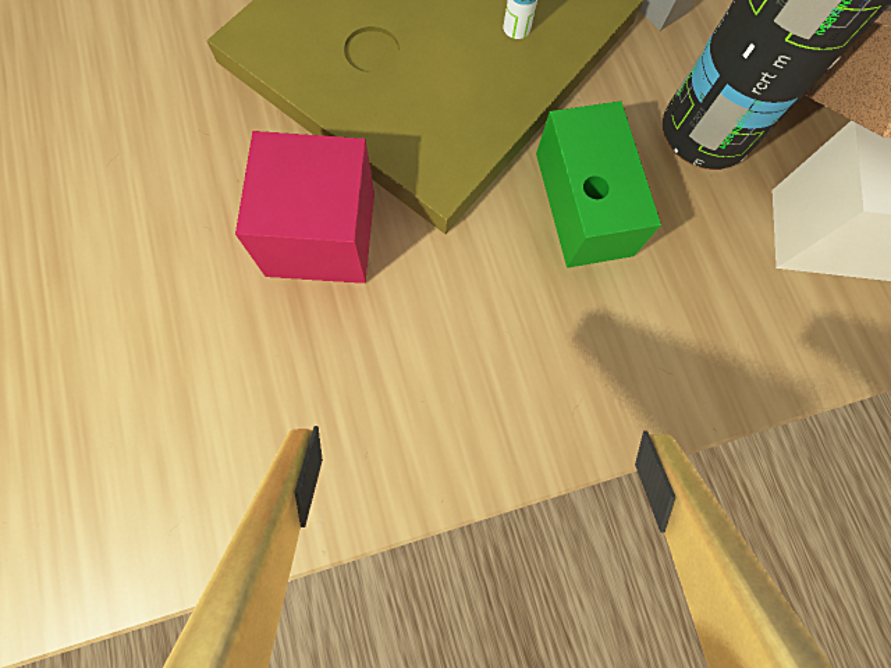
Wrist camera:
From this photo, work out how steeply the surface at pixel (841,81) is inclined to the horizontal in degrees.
90
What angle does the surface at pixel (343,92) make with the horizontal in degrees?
0
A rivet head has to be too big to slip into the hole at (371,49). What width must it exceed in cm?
3.1
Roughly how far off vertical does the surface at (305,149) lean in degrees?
90
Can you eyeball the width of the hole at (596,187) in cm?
1.3
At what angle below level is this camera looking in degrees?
74
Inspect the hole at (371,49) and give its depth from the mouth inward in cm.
0.3
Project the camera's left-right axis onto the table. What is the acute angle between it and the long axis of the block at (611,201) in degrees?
79
